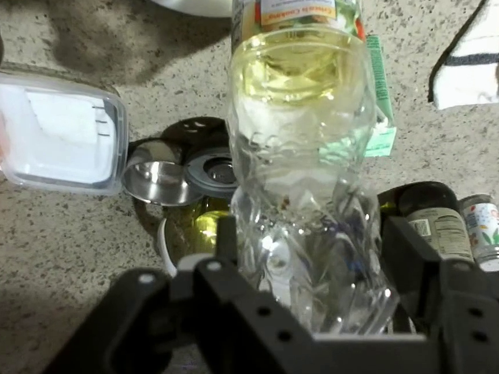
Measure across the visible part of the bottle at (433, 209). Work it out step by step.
Physical size ≈ 10.9 cm
Opposite edges: (410, 186), (469, 246)
Apparent size = √((469 - 410)² + (246 - 186)²) = 84 px
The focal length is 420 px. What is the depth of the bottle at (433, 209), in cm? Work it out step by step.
Depth = focal length · physical size / apparent size = 420 · 10.9 / 84 = 54.5 cm
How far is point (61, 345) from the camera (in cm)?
51.0
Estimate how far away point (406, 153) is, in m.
0.542
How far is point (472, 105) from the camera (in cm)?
46.5
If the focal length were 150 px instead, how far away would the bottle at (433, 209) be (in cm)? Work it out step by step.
Depth = focal length · physical size / apparent size = 150 · 10.9 / 84 = 19.5 cm
